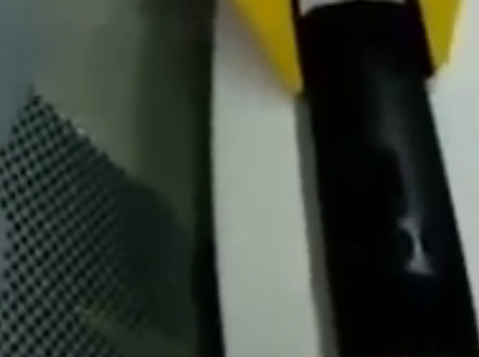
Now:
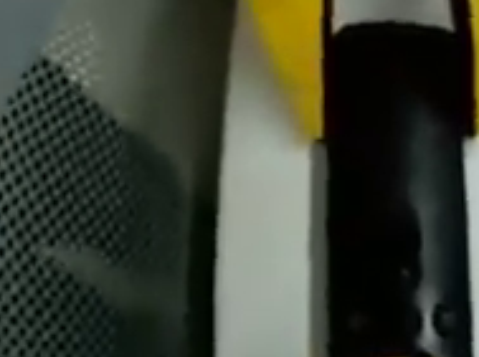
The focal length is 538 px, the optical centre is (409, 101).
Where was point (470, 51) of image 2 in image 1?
[418, 3]
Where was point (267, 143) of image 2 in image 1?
[252, 105]
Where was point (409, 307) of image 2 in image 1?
[389, 229]
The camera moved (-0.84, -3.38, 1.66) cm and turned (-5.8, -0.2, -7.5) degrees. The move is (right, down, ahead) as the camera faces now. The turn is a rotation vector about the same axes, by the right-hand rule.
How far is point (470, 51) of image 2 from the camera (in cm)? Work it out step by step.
Match in image 1: (418, 3)
Lens distortion: small
Corrected for the turn = (418, 3) rotated by (5.8, 0.2, 7.5) degrees = (437, -52)
Disparity in y = -52 - 51 = -103 px
Pixels from centre = -52 - 101 = -153 px
Depth = (focal length * move down - pixels from centre * move ahead) / disparity = (538 * (-3.38) - (-153) * 1.66) / (-103) = (-1818.44 - (-253.98)) / (-103) = -1564.46 / (-103) = 15.2 cm
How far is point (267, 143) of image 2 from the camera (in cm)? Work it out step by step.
Match in image 1: (252, 105)
Lens distortion: too large to triangulate
Depth: about 15.6 cm
